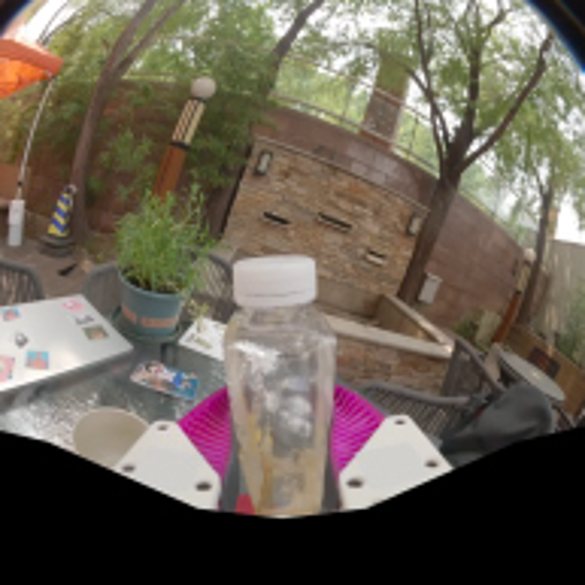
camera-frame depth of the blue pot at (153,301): 16.3 inches.
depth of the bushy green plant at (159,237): 15.8 inches.
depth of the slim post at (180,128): 73.1 inches.
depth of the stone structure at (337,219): 130.2 inches.
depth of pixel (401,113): 117.8 inches.
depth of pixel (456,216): 141.1 inches.
